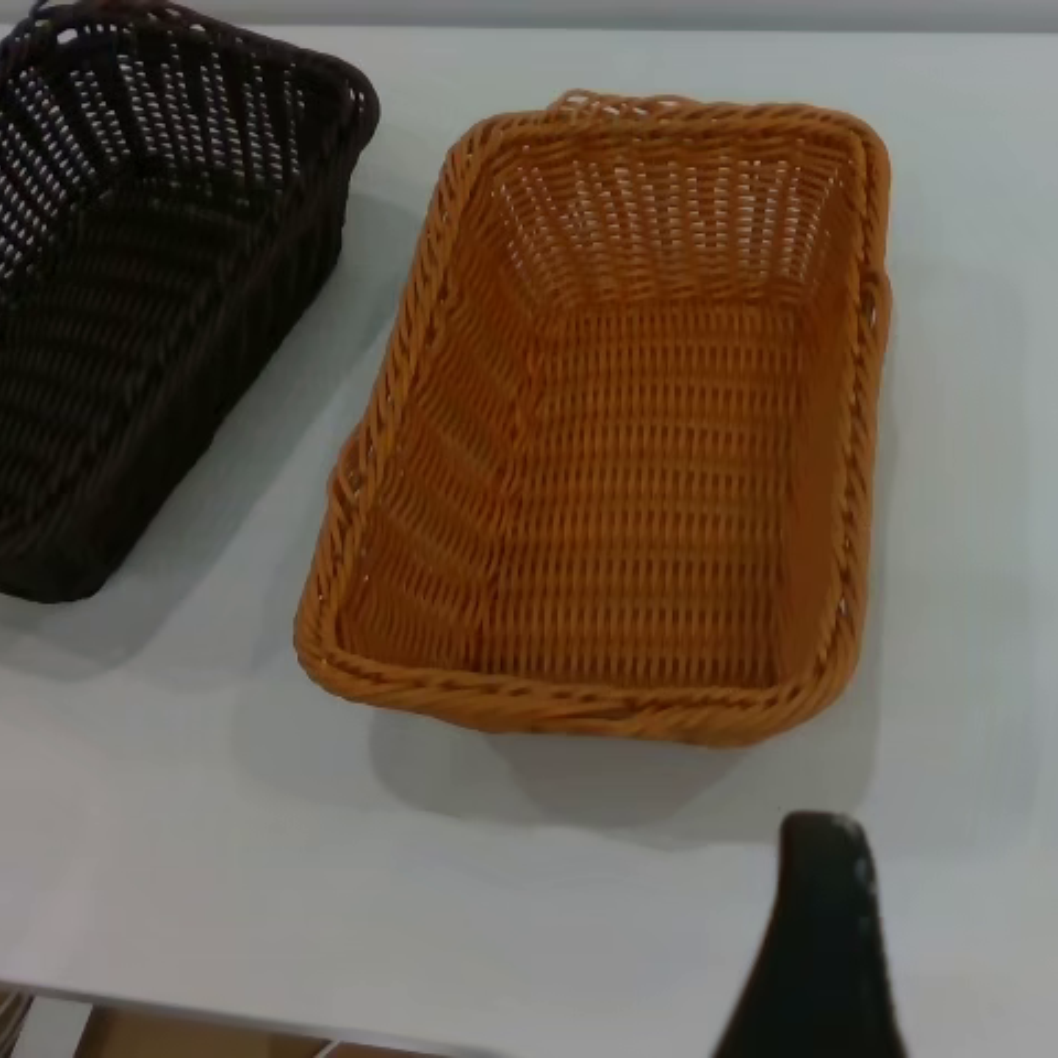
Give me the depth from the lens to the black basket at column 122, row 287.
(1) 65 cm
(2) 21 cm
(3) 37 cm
1
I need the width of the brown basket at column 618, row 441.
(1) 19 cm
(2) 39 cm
1
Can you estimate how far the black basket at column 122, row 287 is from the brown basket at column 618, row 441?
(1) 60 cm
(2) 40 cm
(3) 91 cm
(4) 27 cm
4
